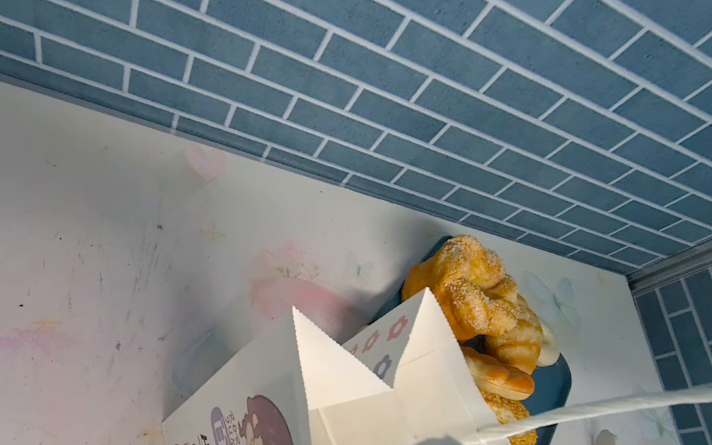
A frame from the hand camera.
**Let me know the depth of the spot at pixel (x=518, y=260). Don't use digits.**
Thirty-one inches

**closer one? the spot at pixel (x=593, y=273) / the spot at pixel (x=374, y=142)**
The spot at pixel (x=374, y=142)

**what is distance of the spot at pixel (x=119, y=273) to the camera
Don't use digits.**
Sixteen inches

**What distance is the spot at pixel (x=242, y=165) from the camera at? Don't use digits.**
Twenty-two inches

**Which is farther out, the spot at pixel (x=23, y=298) or the spot at pixel (x=653, y=326)?**
The spot at pixel (x=653, y=326)

**Give an estimate of the distance between the spot at pixel (x=23, y=298) and the spot at pixel (x=374, y=142). Don't use digits.**
Eighteen inches

**Compute the norm of the vector from the spot at pixel (x=518, y=260) to the spot at pixel (x=242, y=165). Don't use digits.**
Nineteen inches

